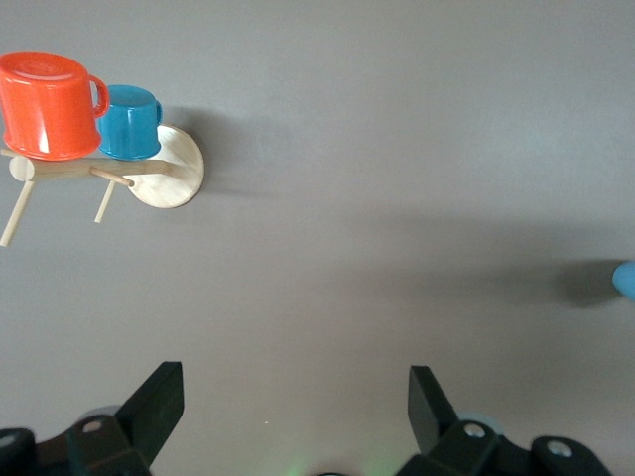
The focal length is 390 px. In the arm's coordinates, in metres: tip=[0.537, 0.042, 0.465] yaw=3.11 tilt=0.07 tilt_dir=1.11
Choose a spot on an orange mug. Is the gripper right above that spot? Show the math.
Orange mug: at (48, 104)
Going straight down, the gripper lands at: (322, 237)
Gap right in the picture ≈ -0.219 m
Gap up in the picture ≈ 0.155 m
Picture right, in the arm's axes = (cos(yaw), sin(yaw)) = (cos(3.11), sin(3.11)) = (-1.000, 0.032)
Picture up, in the arm's axes = (-sin(yaw), cos(yaw)) = (-0.032, -1.000)
Move = gap right * picture right + gap up * picture up = -0.219 * (-1.000, 0.032) + 0.155 * (-0.032, -1.000) = (0.214, -0.162) m
New position = tip + move = (0.537, 0.042) + (0.214, -0.162) = (0.751, -0.120) m
Distance to move = sqrt(0.214^2 + (-0.162)^2) = 0.268 m
Lined up (within 0.02 m)? 0.268 >= 0.02, so no
